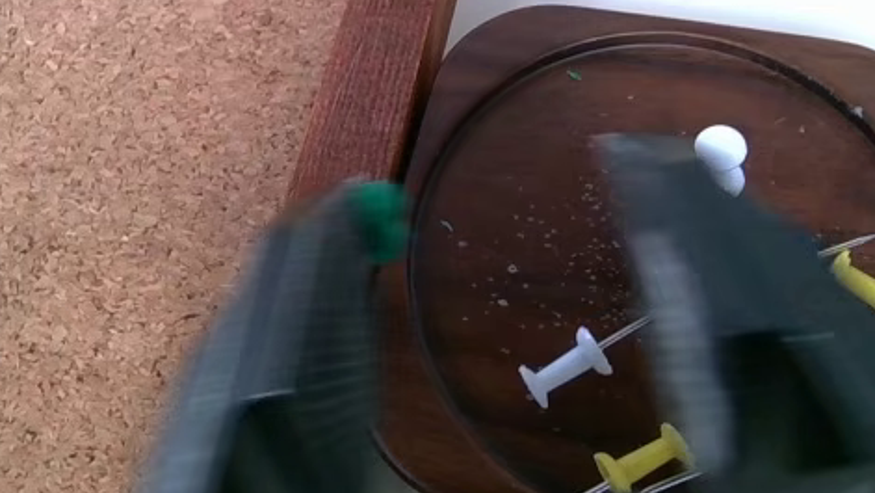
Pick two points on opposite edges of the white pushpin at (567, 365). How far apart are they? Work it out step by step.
Actual size ≈ 1.3 cm
Edges: (526, 388), (599, 348)
Apparent size = sqrt((599 - 526)^2 + (388 - 348)^2) = 83 px
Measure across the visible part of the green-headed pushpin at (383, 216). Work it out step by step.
Actual size ≈ 1.4 cm
Edges: (370, 180), (398, 257)
Apparent size = sqrt((398 - 370)^2 + (257 - 180)^2) = 82 px
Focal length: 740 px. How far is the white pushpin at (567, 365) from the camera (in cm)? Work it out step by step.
Distance from the camera = focal length * actual size / apparent size = 740 * 1.3 / 83 = 11.6 cm
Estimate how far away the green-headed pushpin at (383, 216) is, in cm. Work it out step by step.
Distance from the camera = focal length * actual size / apparent size = 740 * 1.4 / 82 = 12.6 cm
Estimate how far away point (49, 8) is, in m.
0.156
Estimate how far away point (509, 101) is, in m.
0.133
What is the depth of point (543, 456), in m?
0.111
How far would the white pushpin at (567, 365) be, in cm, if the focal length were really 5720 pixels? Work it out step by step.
Distance from the camera = focal length * actual size / apparent size = 5720 * 1.3 / 83 = 89.6 cm
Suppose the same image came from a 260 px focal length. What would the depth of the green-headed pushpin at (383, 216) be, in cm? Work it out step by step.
Distance from the camera = focal length * actual size / apparent size = 260 * 1.4 / 82 = 4.4 cm
